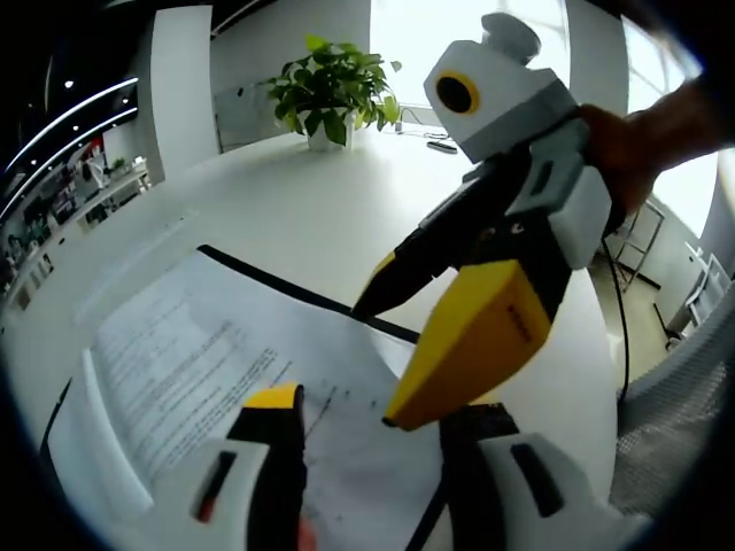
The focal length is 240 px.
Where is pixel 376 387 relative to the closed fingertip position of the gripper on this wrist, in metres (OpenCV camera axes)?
(-0.001, 0.000, 0.002)

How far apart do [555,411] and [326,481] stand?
0.471ft

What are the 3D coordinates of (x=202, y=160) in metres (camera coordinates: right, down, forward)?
(-1.906, -1.307, 2.028)

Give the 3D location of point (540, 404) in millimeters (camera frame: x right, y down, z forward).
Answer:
(110, 84, 111)

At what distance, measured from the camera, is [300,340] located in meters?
0.144

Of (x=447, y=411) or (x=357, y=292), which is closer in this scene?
(x=447, y=411)

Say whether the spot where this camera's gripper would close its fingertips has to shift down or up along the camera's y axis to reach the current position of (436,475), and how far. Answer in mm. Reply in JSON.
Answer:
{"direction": "down", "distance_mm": 36}

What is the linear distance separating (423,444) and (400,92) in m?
2.408

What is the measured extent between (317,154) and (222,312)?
21.55 inches

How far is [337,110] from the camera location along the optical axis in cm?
49.3

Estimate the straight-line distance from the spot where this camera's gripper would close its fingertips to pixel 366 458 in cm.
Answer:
3.8

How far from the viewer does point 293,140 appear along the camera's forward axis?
84.5 cm

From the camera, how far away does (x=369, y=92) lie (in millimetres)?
468

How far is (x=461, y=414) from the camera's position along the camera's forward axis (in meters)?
0.081

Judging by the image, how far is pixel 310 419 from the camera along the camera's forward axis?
4.13 inches

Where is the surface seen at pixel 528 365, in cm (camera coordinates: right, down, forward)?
(11.1, 6.3, 13.5)

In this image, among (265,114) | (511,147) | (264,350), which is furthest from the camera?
(265,114)

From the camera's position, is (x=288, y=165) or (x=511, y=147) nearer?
(x=511, y=147)

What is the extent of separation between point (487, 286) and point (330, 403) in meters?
0.100

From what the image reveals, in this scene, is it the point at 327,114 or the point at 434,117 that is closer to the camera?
the point at 327,114

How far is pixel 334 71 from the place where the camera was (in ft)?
1.456

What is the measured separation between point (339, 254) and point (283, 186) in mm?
241

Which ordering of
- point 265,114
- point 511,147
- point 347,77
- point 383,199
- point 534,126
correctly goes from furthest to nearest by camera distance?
point 265,114 → point 347,77 → point 383,199 → point 511,147 → point 534,126

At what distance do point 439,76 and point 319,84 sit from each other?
1.793 ft

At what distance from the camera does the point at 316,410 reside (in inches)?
4.29

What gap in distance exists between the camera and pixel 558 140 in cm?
6.5

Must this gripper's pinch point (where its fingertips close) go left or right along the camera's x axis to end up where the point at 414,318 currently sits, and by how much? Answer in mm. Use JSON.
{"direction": "right", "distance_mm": 28}
